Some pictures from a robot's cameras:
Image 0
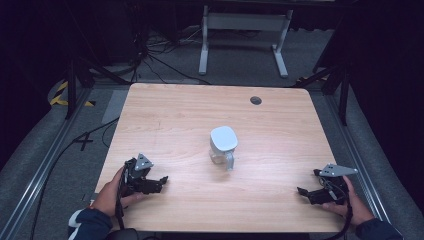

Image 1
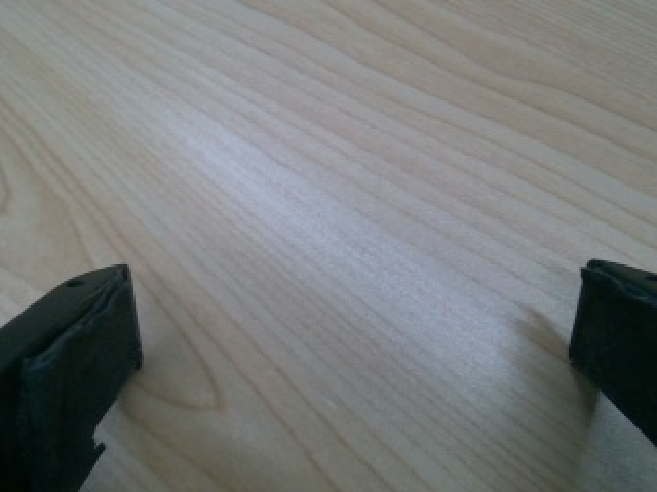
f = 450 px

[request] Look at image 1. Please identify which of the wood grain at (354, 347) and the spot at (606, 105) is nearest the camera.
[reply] wood grain at (354, 347)
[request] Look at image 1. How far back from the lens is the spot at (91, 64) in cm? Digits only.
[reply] 14.1
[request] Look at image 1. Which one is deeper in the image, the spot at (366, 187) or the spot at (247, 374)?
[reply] spot at (366, 187)
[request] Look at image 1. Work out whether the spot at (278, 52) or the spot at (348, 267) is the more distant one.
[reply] spot at (278, 52)
